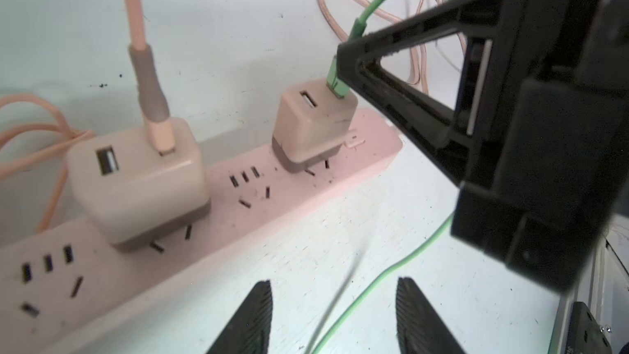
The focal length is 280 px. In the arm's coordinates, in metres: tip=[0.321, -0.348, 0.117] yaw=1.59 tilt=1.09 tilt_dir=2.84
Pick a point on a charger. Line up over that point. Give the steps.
Charger: at (315, 115)
Going straight down, the gripper lands at: (251, 300)
Gap right in the image ≈ 0.001 m
Gap up in the image ≈ 0.084 m
Image right, in the arm's axes = (cos(yaw), sin(yaw)) = (cos(1.59), sin(1.59)) = (-0.019, 1.000)
Image up, in the arm's axes = (-sin(yaw), cos(yaw)) = (-1.000, -0.019)
Move = gap right · image right + gap up · image up = 0.001 · (-0.019, 1.000) + 0.084 · (-1.000, -0.019) = (-0.084, -0.001) m
Goal = tip + move = (0.321, -0.348) + (-0.084, -0.001) = (0.237, -0.349) m
Length of the move = √((-0.084)² + (-0.001)²) = 0.084 m
Lined up already (within 0.02 m)? 0.084 ≥ 0.02, so no
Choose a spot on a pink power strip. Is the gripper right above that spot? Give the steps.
Pink power strip: at (50, 291)
Going straight down, the gripper lands at: (251, 300)
Gap right in the image ≈ -0.090 m
Gap up in the image ≈ 0.002 m
Image right, in the arm's axes = (cos(yaw), sin(yaw)) = (cos(1.59), sin(1.59)) = (-0.019, 1.000)
Image up, in the arm's axes = (-sin(yaw), cos(yaw)) = (-1.000, -0.019)
Move = gap right · image right + gap up · image up = -0.090 · (-0.019, 1.000) + 0.002 · (-1.000, -0.019) = (0.000, -0.090) m
Goal = tip + move = (0.321, -0.348) + (0.000, -0.090) = (0.321, -0.438) m
Length of the move = √(0.000² + (-0.090)²) = 0.090 m
Lined up (within 0.02 m)? 0.090 ≥ 0.02, so no
